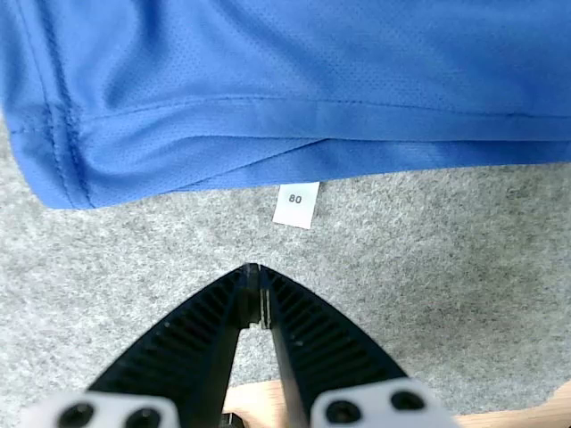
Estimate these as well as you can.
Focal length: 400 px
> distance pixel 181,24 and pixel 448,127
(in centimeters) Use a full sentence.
Pixel 181,24 and pixel 448,127 are 9.3 cm apart.
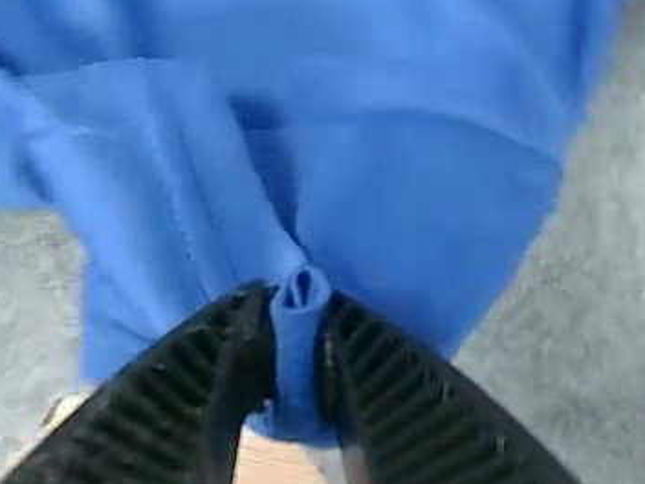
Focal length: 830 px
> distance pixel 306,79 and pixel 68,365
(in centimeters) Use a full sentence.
Pixel 306,79 and pixel 68,365 are 12.0 cm apart.
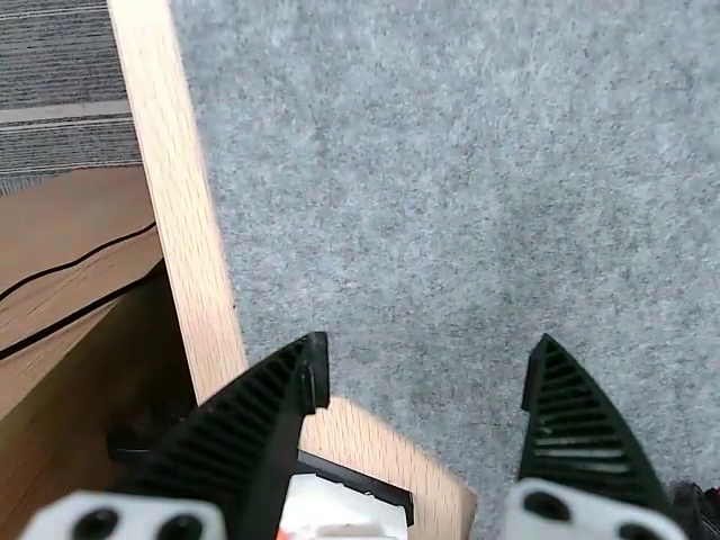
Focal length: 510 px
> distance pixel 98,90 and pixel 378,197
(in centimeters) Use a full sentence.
Pixel 98,90 and pixel 378,197 are 88.0 cm apart.
